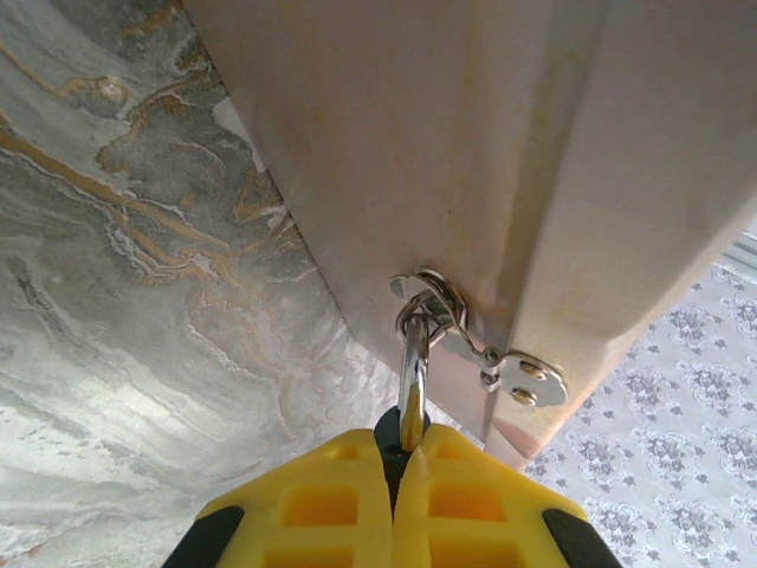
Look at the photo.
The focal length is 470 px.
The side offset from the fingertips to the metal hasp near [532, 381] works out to 2.7 centimetres right.
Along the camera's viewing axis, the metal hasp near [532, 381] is 8.7 centimetres out.
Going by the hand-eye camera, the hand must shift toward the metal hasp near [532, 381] up.
